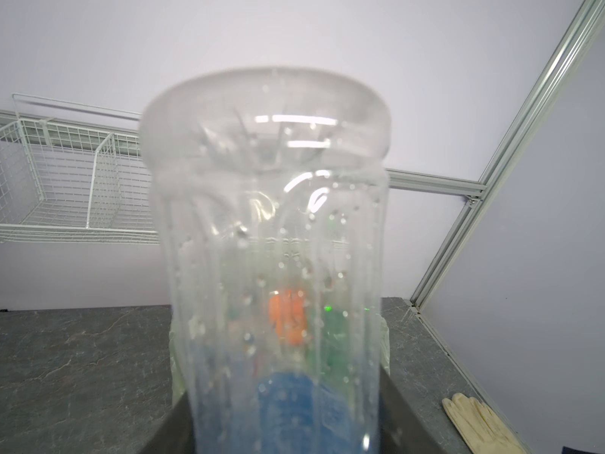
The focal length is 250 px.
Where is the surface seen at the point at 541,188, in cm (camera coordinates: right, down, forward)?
(55.3, -8.4, 63.2)

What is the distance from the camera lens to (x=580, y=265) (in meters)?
0.563

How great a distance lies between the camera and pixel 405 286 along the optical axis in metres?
0.884

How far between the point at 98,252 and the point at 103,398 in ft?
0.850

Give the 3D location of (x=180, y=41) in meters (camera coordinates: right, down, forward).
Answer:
(-0.193, -0.272, 0.384)

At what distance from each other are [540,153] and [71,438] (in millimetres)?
1066

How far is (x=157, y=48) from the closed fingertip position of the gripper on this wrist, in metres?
0.474

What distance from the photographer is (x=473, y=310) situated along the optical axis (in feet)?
2.477

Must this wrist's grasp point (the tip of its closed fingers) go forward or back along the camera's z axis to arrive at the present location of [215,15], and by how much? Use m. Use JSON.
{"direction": "forward", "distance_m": 0.289}

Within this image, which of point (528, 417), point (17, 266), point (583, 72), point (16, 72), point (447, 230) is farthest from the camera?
point (447, 230)

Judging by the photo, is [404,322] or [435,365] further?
[404,322]

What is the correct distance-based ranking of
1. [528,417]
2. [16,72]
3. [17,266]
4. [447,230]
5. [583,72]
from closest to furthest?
1. [16,72]
2. [17,266]
3. [583,72]
4. [528,417]
5. [447,230]

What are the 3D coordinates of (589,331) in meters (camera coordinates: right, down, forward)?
(0.564, 0.194, 0.545)

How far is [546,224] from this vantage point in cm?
61.8

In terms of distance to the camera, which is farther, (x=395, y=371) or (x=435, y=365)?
(x=435, y=365)

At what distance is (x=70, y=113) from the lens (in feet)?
1.255

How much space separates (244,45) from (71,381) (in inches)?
24.85

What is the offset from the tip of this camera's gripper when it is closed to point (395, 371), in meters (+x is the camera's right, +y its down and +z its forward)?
(0.234, 0.282, 0.556)

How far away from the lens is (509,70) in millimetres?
588

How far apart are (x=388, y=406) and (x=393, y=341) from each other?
74.1 centimetres

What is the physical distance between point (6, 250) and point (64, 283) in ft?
0.363

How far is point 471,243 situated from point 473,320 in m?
0.201

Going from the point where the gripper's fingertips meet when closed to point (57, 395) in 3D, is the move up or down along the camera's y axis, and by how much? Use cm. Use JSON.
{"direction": "down", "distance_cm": 22.2}

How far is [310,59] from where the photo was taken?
45.7 centimetres

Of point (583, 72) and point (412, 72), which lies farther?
point (583, 72)

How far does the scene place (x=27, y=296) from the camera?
19.94 inches

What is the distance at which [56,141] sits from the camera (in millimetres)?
378
